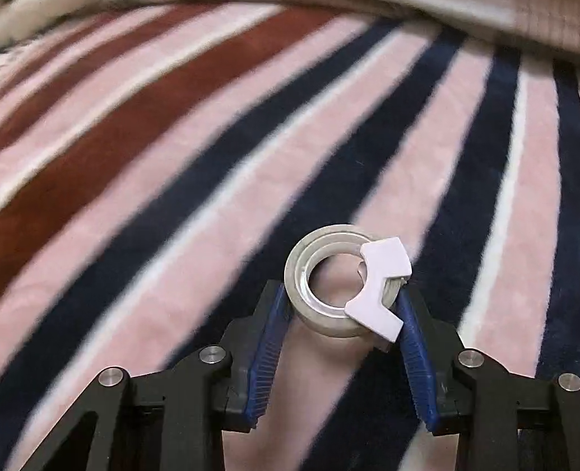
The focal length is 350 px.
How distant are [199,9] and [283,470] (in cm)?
45.0

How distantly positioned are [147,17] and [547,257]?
48.3cm

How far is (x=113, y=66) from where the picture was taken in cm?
28.1

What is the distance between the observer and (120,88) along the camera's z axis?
253mm

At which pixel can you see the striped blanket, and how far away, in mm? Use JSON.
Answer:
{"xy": [125, 181], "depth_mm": 191}

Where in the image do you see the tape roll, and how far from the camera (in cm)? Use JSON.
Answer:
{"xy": [338, 288], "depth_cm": 14.7}

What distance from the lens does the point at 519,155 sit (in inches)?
7.36

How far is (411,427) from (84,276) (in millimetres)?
164

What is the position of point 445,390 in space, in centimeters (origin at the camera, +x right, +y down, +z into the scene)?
(3.4, 3.6, 6.8)

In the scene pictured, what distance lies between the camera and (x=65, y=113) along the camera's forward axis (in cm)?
24.1

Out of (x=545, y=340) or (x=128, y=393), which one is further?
(x=545, y=340)

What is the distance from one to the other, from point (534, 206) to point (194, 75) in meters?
0.266

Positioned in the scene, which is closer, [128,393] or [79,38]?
[128,393]

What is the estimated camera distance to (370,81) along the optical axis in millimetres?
240

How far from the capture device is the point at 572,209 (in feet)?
0.519

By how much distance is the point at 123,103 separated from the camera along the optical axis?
0.239 meters

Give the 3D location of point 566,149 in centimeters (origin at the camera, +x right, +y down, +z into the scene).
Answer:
(20.2, -6.0, 18.8)

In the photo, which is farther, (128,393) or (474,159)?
(474,159)

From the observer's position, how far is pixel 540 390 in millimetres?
62
